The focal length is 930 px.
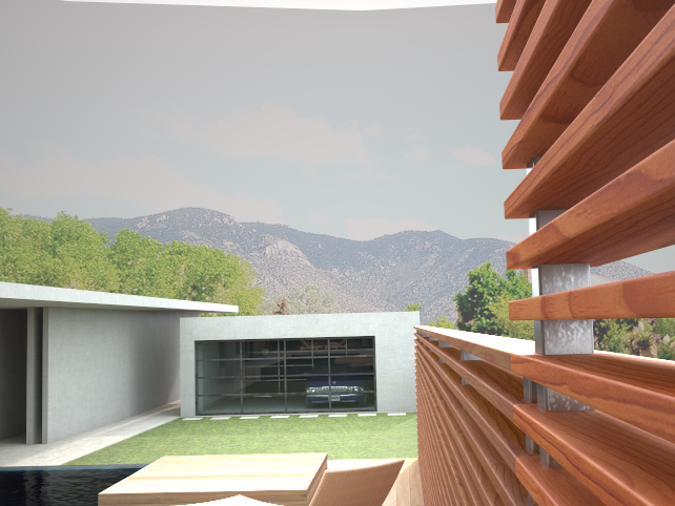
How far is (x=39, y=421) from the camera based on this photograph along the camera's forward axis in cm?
2098

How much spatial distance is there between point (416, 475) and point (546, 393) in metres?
9.87

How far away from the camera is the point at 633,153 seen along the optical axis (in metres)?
0.97

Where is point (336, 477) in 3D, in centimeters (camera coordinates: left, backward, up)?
(0, -629, -151)

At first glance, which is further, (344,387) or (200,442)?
(344,387)

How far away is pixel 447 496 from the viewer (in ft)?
13.4

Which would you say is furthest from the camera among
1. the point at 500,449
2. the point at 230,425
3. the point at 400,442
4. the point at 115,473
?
the point at 230,425

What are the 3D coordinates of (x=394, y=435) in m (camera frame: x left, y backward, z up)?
(-1.25, -20.39, -3.98)

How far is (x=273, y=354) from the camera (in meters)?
26.5

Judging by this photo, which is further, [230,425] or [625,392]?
[230,425]

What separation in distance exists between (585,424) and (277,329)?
82.9 feet

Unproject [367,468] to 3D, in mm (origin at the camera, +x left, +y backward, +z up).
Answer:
(-207, -6410, -1479)

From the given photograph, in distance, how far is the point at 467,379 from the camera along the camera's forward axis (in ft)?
8.52

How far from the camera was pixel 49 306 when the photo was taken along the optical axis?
799 inches

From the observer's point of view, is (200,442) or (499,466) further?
(200,442)

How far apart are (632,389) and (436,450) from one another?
4750 mm

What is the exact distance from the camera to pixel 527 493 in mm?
1675

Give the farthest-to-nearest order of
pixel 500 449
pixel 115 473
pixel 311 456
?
pixel 115 473 → pixel 311 456 → pixel 500 449

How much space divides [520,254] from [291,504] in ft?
25.9

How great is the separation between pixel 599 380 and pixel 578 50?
32cm

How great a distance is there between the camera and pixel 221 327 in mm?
26481

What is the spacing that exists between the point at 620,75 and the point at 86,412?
2357cm

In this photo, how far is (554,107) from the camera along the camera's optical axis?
3.68 ft
